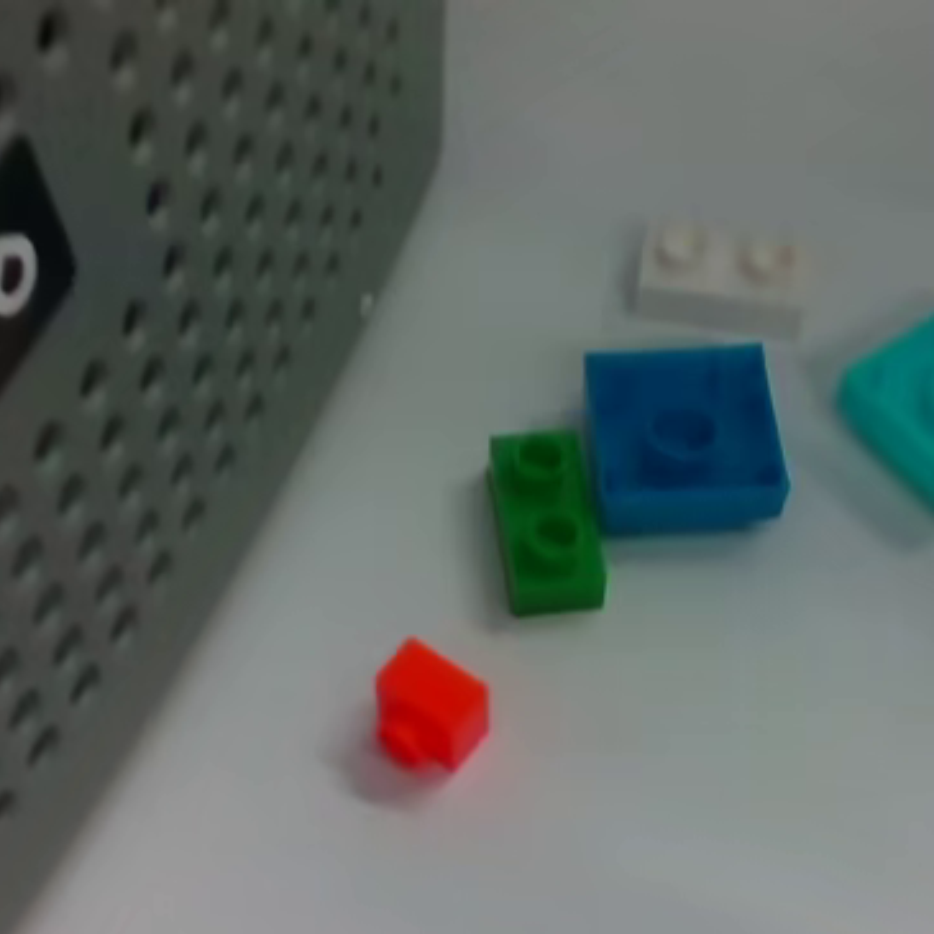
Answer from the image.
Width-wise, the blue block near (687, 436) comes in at 3.2cm.
